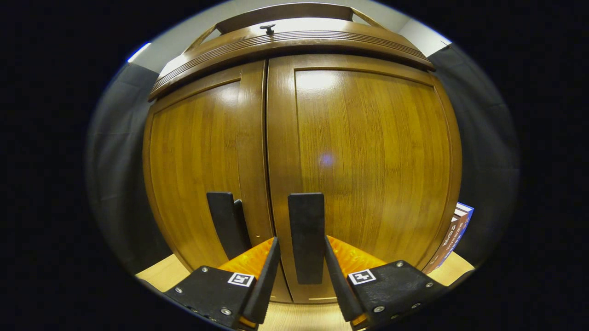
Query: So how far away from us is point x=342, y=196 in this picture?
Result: 0.153 m
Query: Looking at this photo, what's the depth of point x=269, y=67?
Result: 0.142 m
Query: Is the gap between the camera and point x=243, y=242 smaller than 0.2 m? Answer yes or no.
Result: yes
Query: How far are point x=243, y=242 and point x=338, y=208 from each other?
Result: 0.116 m
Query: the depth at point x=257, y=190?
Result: 0.156 m
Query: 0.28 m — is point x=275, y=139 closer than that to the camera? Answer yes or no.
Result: yes
